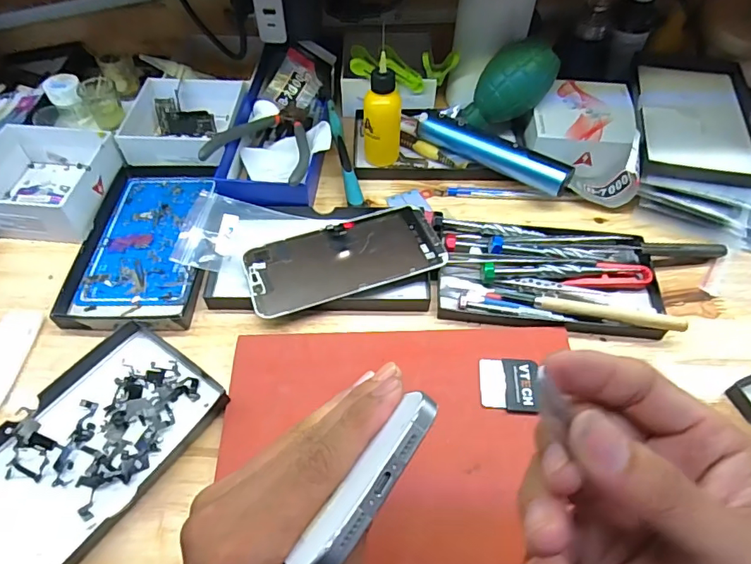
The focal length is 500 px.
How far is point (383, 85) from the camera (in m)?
0.45
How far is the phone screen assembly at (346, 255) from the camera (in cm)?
40.8
